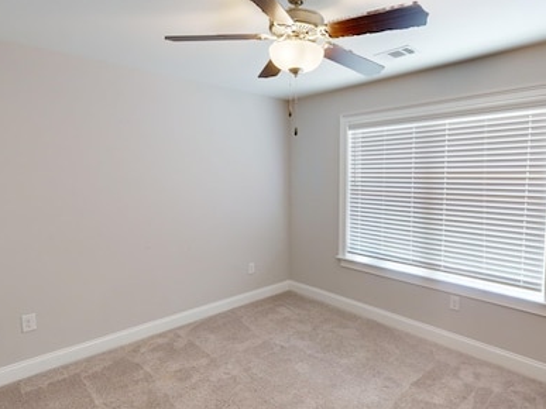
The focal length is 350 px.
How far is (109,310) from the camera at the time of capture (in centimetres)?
304

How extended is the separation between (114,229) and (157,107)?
108 centimetres

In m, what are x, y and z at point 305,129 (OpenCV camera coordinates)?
(0.39, -0.85, 3.91)

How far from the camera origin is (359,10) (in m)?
1.86

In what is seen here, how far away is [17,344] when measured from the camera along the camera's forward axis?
266 centimetres

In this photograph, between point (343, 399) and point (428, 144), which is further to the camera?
point (428, 144)

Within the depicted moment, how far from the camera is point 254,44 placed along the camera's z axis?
231 cm

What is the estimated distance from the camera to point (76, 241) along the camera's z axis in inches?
113

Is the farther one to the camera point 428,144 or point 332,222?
point 332,222

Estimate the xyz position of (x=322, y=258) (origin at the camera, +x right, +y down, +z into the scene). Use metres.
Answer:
(0.57, 0.60, 3.85)

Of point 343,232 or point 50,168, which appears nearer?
point 50,168

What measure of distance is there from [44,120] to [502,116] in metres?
3.29

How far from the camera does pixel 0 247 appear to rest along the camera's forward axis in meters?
2.57

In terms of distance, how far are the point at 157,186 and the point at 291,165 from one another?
5.13 ft

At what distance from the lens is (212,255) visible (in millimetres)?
3610

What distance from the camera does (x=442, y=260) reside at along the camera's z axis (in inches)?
112

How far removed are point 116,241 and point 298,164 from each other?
202 centimetres

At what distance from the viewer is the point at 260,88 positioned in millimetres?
3525

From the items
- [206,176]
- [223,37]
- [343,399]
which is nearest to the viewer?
[223,37]

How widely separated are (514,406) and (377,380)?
33.0 inches

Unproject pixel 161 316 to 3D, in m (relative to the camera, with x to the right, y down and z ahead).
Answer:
(-0.98, 1.01, 3.31)

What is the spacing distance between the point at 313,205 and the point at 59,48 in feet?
8.46

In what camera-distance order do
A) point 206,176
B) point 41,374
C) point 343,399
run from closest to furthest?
point 343,399, point 41,374, point 206,176
